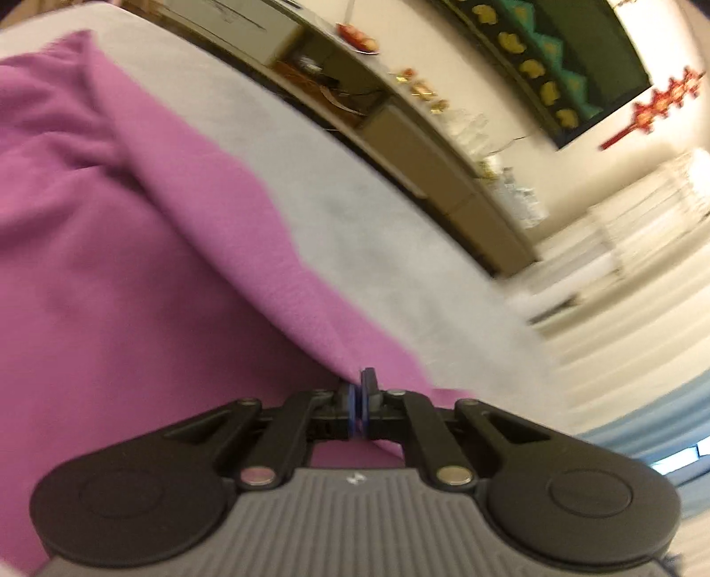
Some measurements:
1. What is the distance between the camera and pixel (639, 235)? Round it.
Close to 1.4 metres.
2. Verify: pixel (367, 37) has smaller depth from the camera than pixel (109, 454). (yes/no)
No
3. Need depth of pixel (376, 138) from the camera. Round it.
That's 1.3 metres.
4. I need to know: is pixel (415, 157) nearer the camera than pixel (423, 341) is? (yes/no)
No
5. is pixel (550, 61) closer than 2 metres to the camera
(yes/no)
Yes
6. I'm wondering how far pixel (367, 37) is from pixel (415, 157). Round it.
Just about 0.7 metres.
